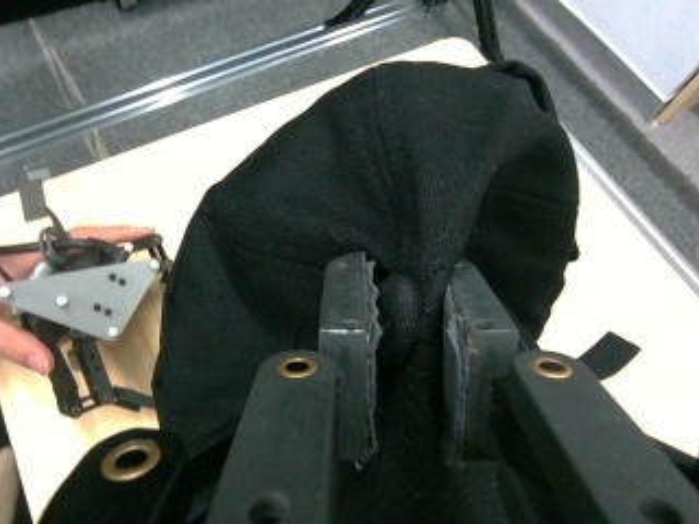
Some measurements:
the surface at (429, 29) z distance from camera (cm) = 150.0
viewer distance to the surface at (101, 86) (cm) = 129.7
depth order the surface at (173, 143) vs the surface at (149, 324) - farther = surface at (173, 143)
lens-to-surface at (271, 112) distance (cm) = 52.5
